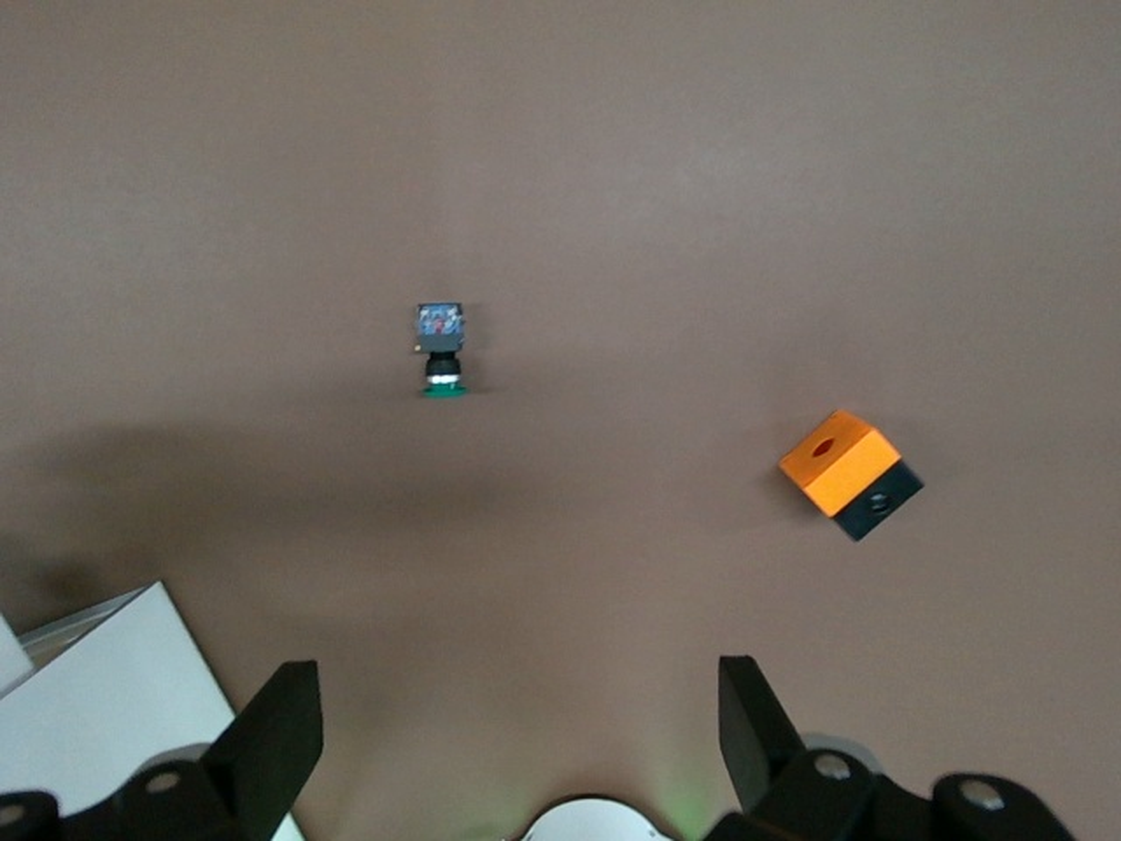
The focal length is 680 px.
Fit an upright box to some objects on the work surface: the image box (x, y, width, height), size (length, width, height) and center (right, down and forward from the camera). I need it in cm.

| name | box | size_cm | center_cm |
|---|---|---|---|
| orange and black block | [779, 410, 144, 130] | [7.2, 7.2, 7.7] | [23.6, 4.0, 56.2] |

